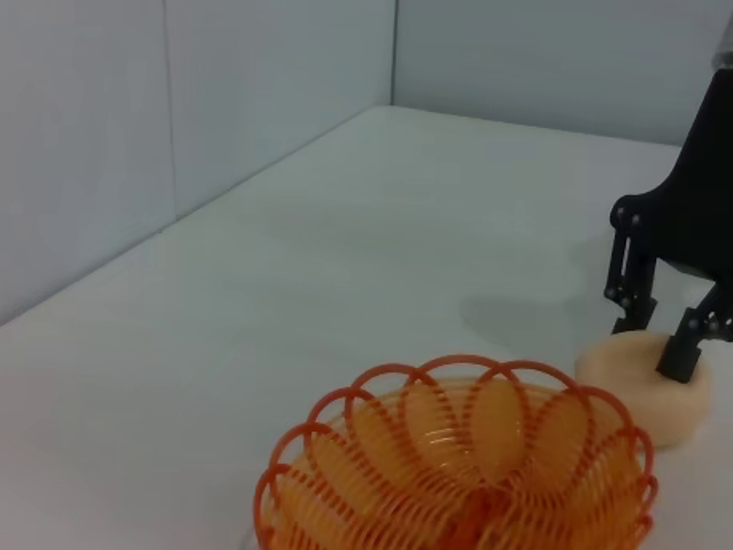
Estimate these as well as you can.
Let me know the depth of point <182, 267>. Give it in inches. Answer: 23.8 in
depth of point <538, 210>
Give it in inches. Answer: 28.4 in
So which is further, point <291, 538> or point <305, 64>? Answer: Point <305, 64>
